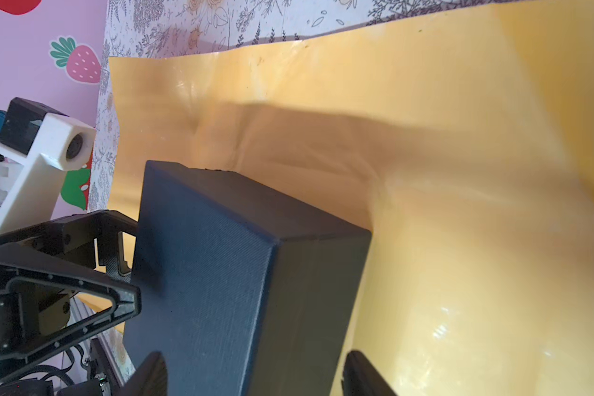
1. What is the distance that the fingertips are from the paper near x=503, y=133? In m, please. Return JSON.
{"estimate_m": 0.128}
